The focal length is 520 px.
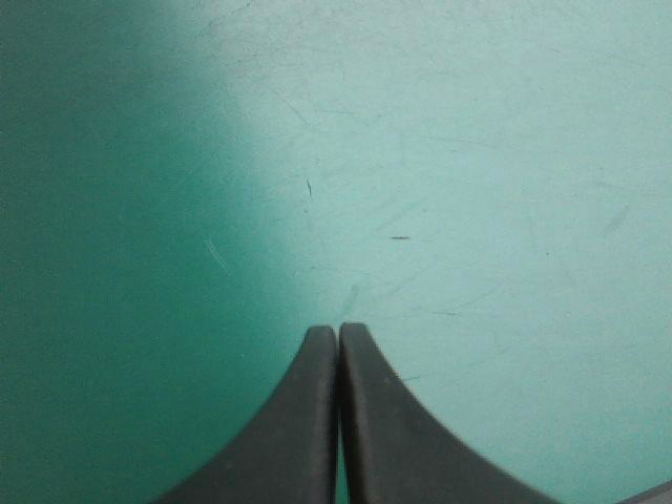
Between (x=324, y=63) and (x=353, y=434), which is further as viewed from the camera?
(x=324, y=63)

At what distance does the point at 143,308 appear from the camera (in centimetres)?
23.3

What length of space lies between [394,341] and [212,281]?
0.086 m

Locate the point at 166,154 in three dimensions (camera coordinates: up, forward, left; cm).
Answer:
(3.6, 26.4, 8.4)

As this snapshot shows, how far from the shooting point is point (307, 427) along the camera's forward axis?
0.076m

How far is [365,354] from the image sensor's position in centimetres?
9.9

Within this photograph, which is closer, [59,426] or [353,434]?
[353,434]

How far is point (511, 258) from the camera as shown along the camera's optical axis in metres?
0.235

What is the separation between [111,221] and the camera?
251 millimetres

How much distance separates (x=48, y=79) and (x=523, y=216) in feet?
0.843

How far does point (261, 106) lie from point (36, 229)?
125 mm

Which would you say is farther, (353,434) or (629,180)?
(629,180)

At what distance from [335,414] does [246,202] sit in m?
0.167

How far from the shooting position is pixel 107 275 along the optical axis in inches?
9.45

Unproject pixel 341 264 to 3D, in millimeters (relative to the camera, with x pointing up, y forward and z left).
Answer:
(-17, 238, -5)

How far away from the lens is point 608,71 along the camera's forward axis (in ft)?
0.886

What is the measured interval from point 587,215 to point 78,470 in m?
0.244

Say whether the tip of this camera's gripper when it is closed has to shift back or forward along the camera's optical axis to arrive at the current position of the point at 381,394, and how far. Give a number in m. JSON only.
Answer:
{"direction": "back", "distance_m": 0.035}

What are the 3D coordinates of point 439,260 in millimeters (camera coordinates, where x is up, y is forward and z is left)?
(-16, 236, -49)

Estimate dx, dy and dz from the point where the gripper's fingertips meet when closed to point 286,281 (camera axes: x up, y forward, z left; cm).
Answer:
(0.6, 11.6, 2.2)

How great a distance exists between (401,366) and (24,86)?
24.5cm

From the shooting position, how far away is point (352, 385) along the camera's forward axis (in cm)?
8.9

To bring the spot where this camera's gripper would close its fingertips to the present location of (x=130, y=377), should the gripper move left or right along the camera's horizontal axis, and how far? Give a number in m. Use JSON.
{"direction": "left", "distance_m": 0.087}

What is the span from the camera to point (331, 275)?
9.29 inches

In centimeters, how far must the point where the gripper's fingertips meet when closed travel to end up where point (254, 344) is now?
11.3
